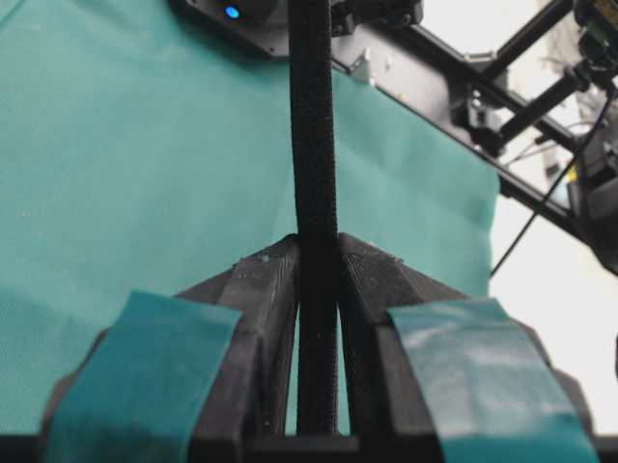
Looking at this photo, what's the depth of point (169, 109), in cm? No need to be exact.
Point (169, 109) sits about 51 cm away.
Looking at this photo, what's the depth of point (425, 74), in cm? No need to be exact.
Point (425, 74) sits about 87 cm away.
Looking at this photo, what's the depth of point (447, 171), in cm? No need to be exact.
Point (447, 171) sits about 71 cm away.
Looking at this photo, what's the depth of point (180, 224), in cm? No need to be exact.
Point (180, 224) sits about 45 cm away.
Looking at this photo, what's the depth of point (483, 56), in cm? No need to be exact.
Point (483, 56) sits about 98 cm away.
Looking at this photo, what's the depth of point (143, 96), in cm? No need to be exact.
Point (143, 96) sits about 50 cm away.
